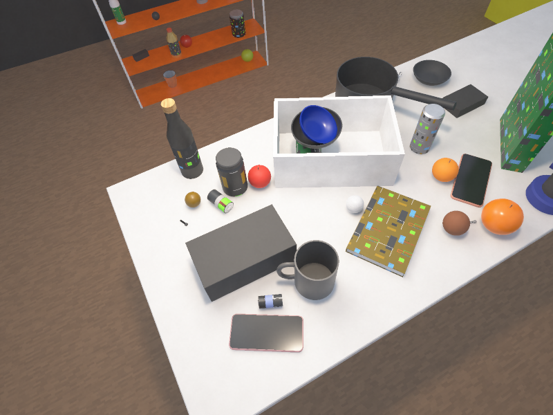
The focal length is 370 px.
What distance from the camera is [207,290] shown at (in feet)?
2.445

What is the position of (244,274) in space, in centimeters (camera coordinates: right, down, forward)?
(-6.6, 13.8, 76.9)

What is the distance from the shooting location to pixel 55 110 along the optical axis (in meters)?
2.421

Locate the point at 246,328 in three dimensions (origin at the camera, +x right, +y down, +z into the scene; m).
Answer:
(-0.061, 0.246, 0.756)

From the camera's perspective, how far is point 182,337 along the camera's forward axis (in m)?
0.759

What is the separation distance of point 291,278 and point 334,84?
193.6 centimetres

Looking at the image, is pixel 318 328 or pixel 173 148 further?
pixel 173 148

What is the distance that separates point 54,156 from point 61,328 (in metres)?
1.067

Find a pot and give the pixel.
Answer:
(377, 81)

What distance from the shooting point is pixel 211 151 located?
40.85 inches

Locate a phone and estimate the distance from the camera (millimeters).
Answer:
(267, 333), 749 millimeters

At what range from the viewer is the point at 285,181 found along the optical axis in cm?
93.5

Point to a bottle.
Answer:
(182, 142)

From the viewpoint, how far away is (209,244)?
787 mm

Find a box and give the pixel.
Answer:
[241,252]

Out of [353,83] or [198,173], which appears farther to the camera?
[353,83]

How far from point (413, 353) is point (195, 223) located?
1.107 meters

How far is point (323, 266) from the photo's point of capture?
0.828 m

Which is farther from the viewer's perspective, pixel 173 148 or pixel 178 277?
pixel 173 148

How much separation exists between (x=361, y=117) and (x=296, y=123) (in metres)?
0.187

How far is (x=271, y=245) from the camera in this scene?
77.9 cm
